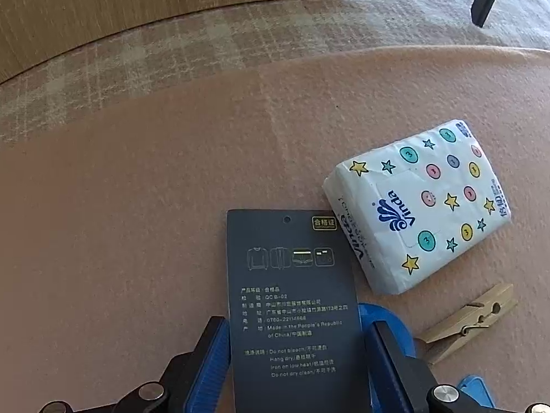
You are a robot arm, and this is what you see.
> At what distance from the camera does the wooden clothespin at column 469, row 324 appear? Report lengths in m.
0.140 meters
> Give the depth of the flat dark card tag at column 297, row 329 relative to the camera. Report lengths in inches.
4.7 inches
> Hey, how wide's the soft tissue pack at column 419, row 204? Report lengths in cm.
5.3 centimeters
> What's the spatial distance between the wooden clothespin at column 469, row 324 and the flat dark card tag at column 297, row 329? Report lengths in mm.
81 millimeters
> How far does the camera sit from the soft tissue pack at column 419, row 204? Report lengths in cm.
12.6 centimeters
